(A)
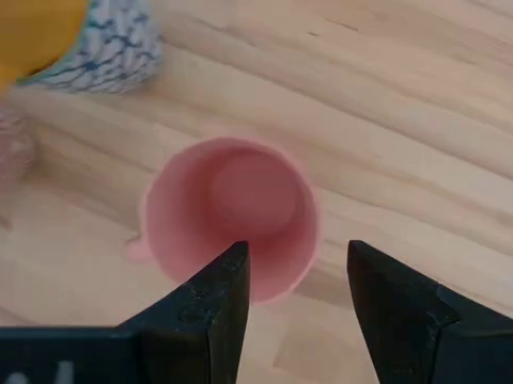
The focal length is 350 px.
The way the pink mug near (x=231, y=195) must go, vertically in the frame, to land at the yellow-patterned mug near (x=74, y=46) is up.
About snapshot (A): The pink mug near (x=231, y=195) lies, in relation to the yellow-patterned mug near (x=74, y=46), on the right side of it in the image.
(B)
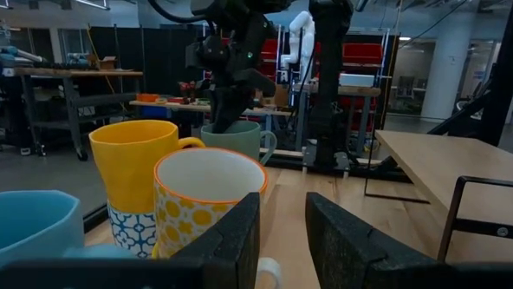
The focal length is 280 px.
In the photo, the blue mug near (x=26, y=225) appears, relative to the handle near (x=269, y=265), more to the left.
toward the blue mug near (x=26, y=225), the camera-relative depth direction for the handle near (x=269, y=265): closer
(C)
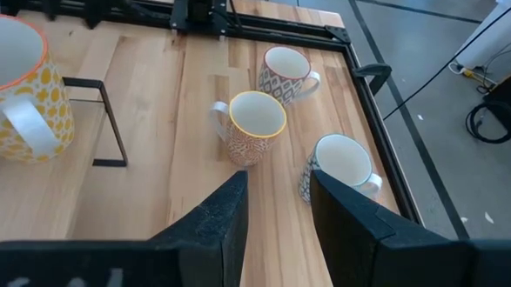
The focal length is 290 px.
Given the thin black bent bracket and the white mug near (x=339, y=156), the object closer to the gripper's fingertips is the thin black bent bracket.
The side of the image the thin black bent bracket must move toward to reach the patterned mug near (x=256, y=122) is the right.
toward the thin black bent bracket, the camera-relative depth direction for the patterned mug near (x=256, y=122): closer
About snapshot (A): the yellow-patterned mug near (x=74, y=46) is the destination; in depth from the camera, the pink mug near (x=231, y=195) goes closer
